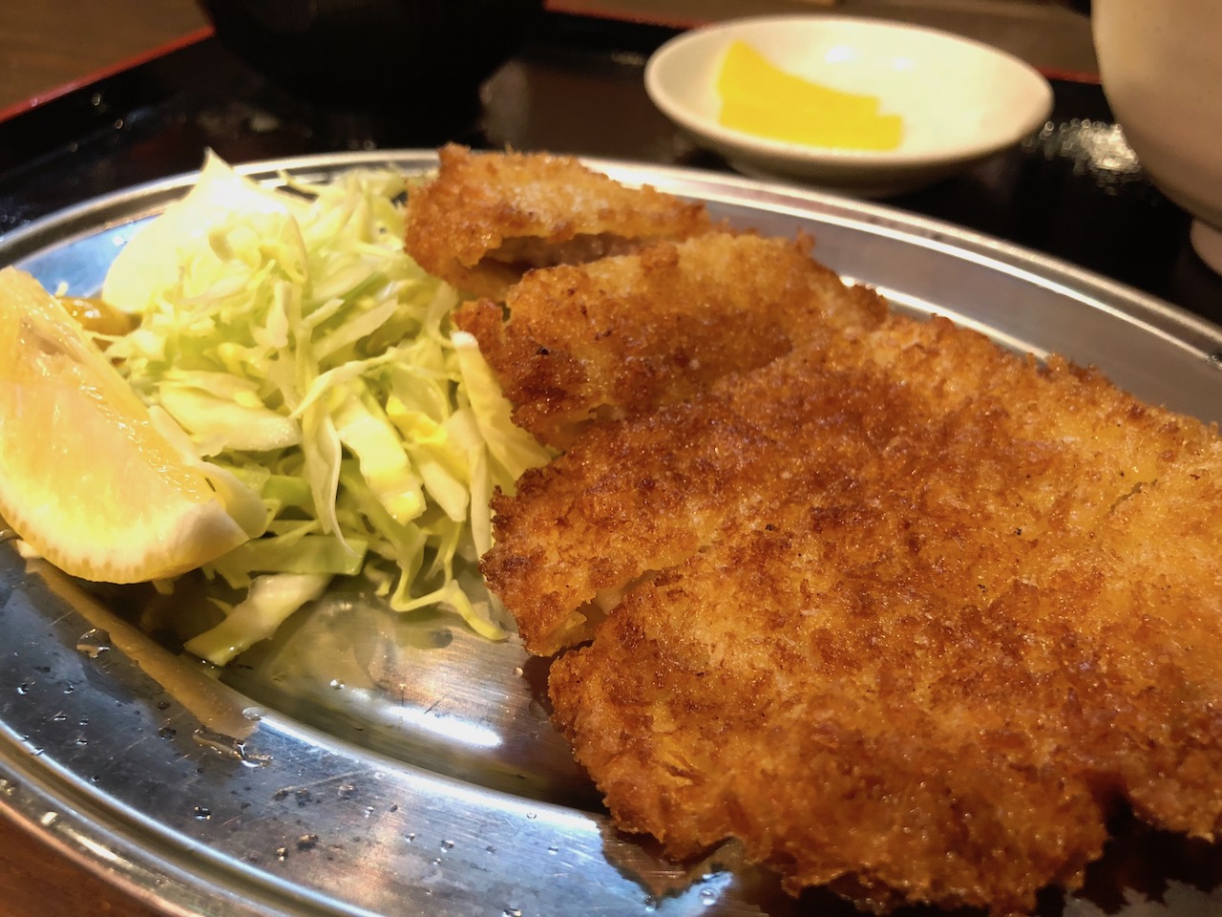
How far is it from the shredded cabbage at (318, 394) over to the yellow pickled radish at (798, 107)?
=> Approximately 15.0cm.
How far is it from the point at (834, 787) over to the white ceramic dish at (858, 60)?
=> Approximately 23.0cm.
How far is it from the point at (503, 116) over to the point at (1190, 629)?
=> Approximately 22.8cm.
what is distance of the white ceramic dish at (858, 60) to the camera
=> Approximately 32.5cm.
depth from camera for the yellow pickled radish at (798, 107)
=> Approximately 29.7cm.
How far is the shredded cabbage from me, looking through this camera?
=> Approximately 20.7cm.
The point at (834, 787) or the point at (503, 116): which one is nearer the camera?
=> The point at (834, 787).
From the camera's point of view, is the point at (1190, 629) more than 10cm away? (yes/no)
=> Yes.
